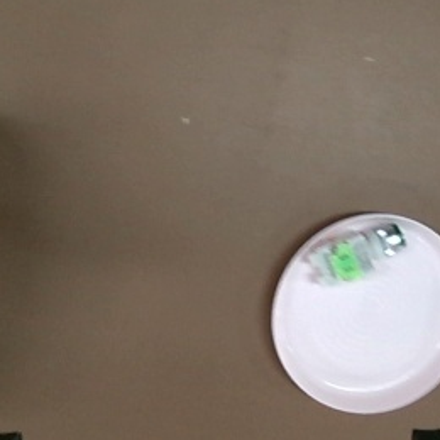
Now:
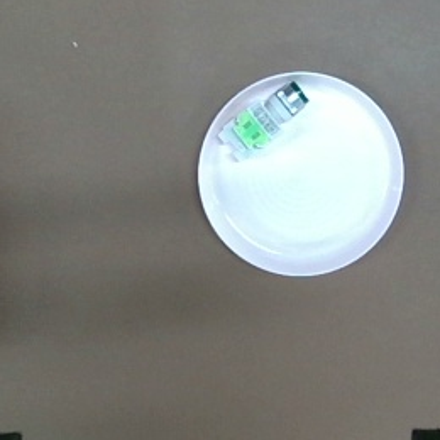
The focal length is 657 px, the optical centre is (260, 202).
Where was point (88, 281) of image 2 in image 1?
[122, 366]
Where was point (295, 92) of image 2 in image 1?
[396, 235]
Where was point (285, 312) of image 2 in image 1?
[313, 438]
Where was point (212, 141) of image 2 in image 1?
[300, 259]
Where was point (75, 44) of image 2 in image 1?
[186, 120]
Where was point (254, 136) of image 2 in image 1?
[347, 269]
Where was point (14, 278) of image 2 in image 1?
[39, 345]
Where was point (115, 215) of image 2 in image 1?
[173, 305]
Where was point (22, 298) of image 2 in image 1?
[42, 368]
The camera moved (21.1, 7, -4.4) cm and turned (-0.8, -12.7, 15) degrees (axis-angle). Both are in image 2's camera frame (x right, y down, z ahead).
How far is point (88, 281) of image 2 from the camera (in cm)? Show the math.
In image 1: (122, 366)
Lens distortion: small
Corrected for the turn = (122, 366) rotated by (0.8, 12.7, -15) degrees = (313, 365)
Disparity in x = 313 - 88 = 225 px
Pixels from centre = 313 - 260 = 53 px
Depth = (focal length × move right - pixels from centre × move ahead) / disparity = (657 × 21.1 - 53 × (-4.4)) / 225 = (13862.7 - (-233.2)) / 225 = 14095.9 / 225 = 62.6 cm
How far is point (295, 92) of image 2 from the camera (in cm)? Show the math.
In image 1: (396, 235)
Lens distortion: small
Corrected for the turn = (396, 235) rotated by (0.8, 12.7, -15) degrees = (559, 169)
Disparity in x = 559 - 295 = 264 px
Pixels from centre = 559 - 260 = 299 px
Depth = (focal length × move right - pixels from centre × move ahead) / disparity = (657 × 21.1 - 299 × (-4.4)) / 264 = (13862.7 - (-1315.6)) / 264 = 15178.3 / 264 = 57.5 cm
